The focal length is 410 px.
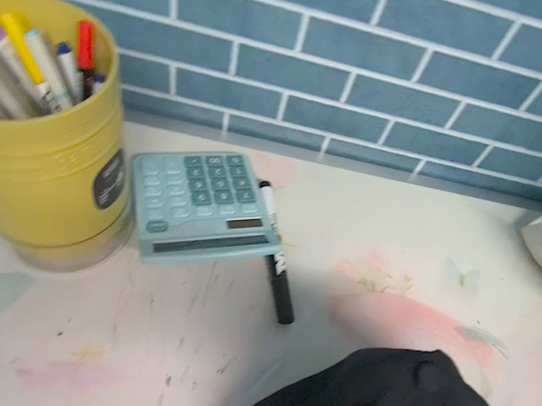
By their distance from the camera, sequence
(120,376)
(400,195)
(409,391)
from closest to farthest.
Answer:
(409,391) < (120,376) < (400,195)

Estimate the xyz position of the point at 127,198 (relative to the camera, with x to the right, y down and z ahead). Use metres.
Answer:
(-0.118, -0.001, 0.338)

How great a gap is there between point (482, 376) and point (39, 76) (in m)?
0.432

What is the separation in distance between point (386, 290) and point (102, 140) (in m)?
0.280

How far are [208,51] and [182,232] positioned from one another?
0.192m

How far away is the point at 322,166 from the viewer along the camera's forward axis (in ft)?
1.579

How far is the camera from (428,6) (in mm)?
392

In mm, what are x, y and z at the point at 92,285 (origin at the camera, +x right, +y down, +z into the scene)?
(-151, 67, 340)

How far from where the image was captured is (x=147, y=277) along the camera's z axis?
13.89 inches

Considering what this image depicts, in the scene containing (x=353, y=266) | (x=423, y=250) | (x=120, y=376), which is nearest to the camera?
(x=120, y=376)

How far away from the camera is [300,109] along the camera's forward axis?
482 millimetres

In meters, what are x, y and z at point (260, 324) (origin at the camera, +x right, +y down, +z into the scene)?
(-0.010, 0.101, 0.346)

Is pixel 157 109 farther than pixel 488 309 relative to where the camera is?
Yes

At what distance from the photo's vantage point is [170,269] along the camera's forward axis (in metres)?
0.361

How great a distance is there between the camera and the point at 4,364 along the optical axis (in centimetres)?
28.9

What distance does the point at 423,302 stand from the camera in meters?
0.395

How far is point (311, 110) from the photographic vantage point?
1.578 feet

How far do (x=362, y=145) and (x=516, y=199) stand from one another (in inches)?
8.53

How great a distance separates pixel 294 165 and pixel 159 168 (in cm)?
15.2

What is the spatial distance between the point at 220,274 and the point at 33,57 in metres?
0.206

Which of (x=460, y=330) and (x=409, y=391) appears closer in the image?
(x=409, y=391)

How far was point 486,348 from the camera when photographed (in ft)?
1.244
